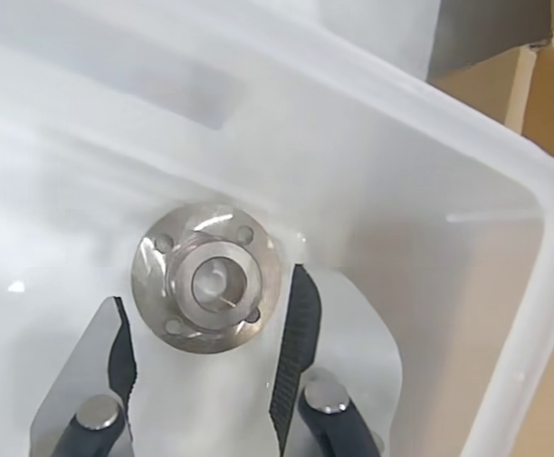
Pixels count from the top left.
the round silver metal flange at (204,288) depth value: 15 cm
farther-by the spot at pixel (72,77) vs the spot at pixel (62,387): 7 cm
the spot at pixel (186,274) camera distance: 15 cm
